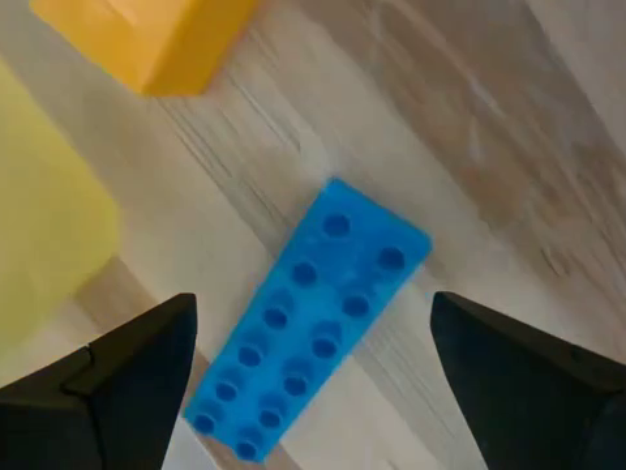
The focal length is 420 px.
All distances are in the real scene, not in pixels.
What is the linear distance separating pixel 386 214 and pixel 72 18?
0.08 m

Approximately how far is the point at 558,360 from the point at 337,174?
2.64 inches

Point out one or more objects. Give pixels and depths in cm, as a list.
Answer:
- flat blue brick (312,320): 11.7 cm

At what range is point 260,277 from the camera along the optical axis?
5.08 inches

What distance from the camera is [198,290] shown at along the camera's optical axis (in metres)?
0.13

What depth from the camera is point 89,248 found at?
0.436ft

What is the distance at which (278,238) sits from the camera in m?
0.12

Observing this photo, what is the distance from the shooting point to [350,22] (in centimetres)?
10.4

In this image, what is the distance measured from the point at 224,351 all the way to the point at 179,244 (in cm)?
3.6

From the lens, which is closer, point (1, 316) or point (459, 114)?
point (459, 114)

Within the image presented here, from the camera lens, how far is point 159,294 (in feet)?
0.45

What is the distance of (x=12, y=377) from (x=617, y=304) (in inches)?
8.20

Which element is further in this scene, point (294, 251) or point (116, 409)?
point (294, 251)

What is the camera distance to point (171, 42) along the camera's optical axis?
8.1cm

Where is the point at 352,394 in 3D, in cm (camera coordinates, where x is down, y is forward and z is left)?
(5.2, 13.7, -1.3)

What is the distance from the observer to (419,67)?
0.10m

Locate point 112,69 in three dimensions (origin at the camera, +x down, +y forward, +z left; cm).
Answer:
(-3.4, 8.3, 4.1)
